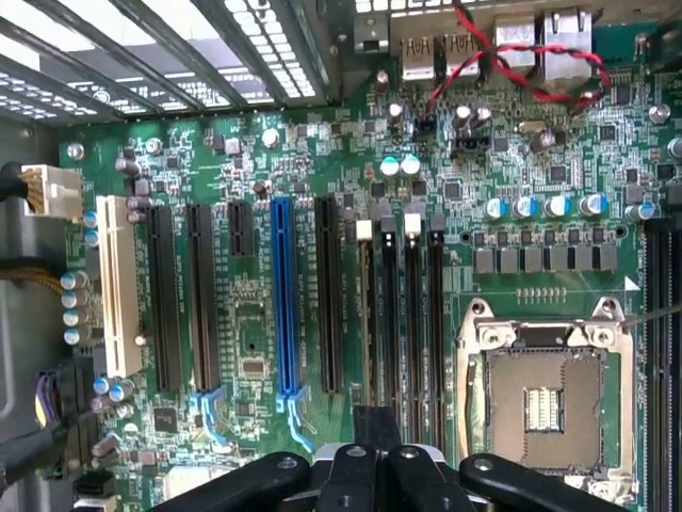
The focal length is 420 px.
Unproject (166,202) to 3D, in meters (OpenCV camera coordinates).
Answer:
(-0.085, -0.029, 0.206)

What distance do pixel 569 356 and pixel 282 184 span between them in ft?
0.501

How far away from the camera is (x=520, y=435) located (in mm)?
191

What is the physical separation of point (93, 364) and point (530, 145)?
23.5cm

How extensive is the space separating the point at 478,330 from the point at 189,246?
0.455 feet

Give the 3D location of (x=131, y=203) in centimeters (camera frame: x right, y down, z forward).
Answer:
(-9.8, -2.7, 19.6)

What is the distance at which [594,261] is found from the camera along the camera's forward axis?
182 millimetres

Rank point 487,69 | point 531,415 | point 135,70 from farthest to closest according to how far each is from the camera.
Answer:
point 531,415 → point 487,69 → point 135,70

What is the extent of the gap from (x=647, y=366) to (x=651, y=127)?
4.12 inches

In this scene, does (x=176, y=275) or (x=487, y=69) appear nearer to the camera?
(x=487, y=69)

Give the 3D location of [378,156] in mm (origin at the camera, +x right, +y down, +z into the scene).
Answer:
(18, -48, 194)

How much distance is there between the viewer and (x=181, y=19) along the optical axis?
0.390 ft

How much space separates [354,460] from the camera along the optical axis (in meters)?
0.095

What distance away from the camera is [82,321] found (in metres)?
0.209

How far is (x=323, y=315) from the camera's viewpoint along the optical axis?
195 mm

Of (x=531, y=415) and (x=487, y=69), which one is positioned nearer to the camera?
(x=487, y=69)

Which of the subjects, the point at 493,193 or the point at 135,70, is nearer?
the point at 135,70

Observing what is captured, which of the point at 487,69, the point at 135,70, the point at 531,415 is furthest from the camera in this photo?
the point at 531,415

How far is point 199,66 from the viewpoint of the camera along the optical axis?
150mm

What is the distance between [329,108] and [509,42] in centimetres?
8.0

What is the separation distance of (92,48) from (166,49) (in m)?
0.023

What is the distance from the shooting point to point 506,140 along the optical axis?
0.611 ft

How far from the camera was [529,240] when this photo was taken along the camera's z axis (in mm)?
187
